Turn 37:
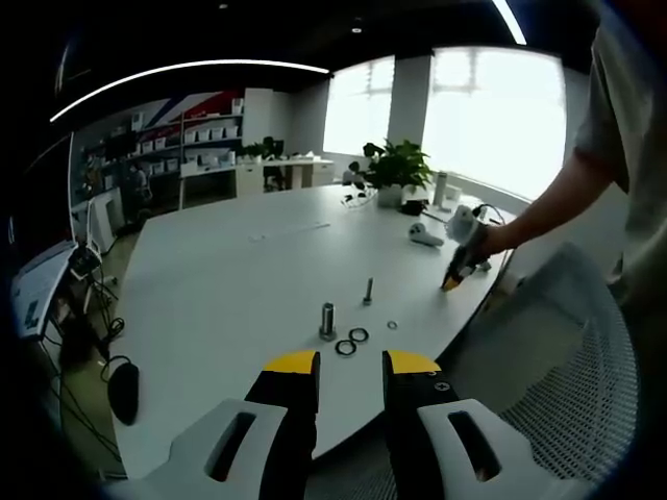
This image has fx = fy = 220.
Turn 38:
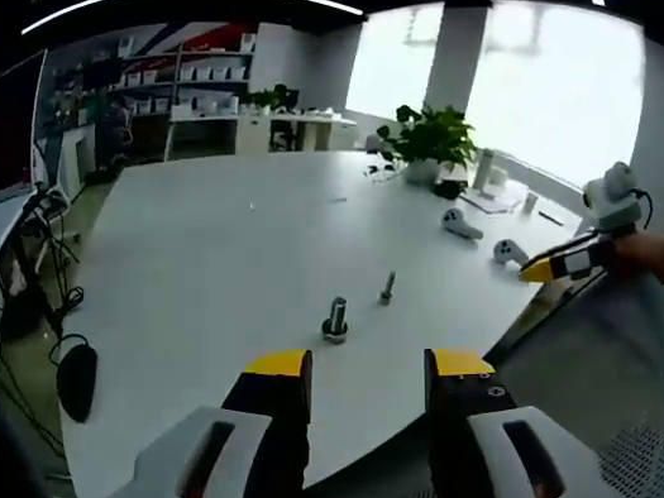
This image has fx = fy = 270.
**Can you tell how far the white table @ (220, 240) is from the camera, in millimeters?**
Approximately 527 millimetres.

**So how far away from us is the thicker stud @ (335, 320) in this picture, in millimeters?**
Approximately 337 millimetres.

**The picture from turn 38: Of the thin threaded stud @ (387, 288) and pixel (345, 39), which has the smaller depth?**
The thin threaded stud @ (387, 288).

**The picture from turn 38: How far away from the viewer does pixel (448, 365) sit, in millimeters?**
Approximately 83 millimetres.

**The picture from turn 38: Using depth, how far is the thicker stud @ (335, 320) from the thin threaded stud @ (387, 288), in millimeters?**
Approximately 120 millimetres.

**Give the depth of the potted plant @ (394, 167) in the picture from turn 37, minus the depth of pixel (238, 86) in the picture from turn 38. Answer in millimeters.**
-3450 millimetres.

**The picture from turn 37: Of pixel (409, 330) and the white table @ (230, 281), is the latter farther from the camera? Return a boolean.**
True

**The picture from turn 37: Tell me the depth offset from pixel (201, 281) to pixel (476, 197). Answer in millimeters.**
Approximately 1790 millimetres.

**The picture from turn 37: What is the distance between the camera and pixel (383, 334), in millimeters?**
Approximately 372 millimetres.

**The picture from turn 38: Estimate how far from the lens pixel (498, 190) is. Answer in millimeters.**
Approximately 1285 millimetres.

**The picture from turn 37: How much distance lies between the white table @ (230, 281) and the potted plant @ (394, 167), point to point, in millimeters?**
Approximately 910 millimetres.

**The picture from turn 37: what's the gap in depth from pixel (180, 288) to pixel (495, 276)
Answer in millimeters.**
Approximately 173 millimetres.

